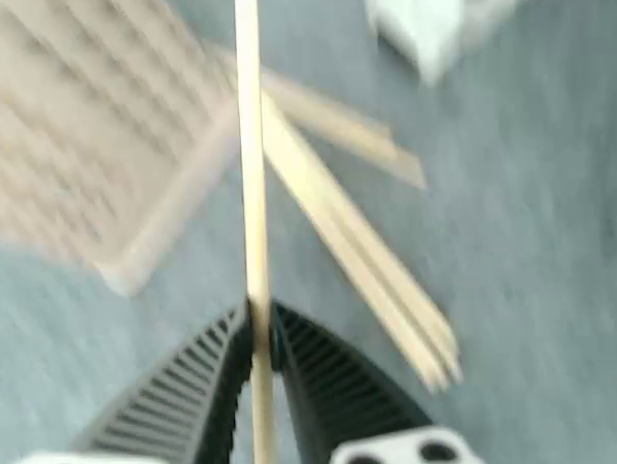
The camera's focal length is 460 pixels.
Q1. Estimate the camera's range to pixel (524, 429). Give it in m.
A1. Approximately 0.211 metres.

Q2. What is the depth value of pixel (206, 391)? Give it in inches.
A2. Approximately 3.6 inches.

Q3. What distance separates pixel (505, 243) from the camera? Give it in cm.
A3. Approximately 23.4 centimetres.

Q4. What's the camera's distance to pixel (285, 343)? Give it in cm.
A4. Approximately 11.3 centimetres.

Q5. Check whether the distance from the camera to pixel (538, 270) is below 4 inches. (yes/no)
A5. No.

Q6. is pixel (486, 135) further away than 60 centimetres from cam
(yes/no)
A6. No.

